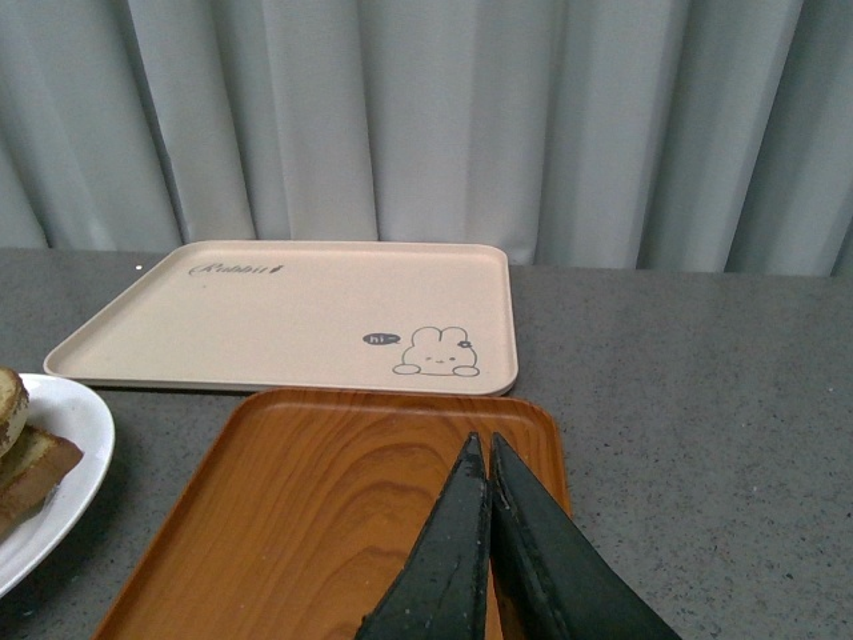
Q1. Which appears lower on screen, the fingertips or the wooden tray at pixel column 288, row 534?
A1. In the frame, the wooden tray at pixel column 288, row 534 appears lower than the fingertips.

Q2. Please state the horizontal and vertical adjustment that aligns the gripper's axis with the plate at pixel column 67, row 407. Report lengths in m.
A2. In the tool frame, pointing the fingers straight at the plate at pixel column 67, row 407 calls for a shift of 0.250 meters left and 0.154 meters down.

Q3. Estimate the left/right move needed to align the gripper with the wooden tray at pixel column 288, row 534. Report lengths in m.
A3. 0.087 meters left to line up with the wooden tray at pixel column 288, row 534.

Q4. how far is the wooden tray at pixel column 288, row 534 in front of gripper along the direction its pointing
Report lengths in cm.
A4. 12.4 centimeters.

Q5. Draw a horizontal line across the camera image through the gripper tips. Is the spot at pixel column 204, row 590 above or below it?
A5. In the camera image, the spot at pixel column 204, row 590 is below the gripper tips.

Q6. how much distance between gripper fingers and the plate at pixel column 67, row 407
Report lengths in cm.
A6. Looks like 35.5 centimeters.

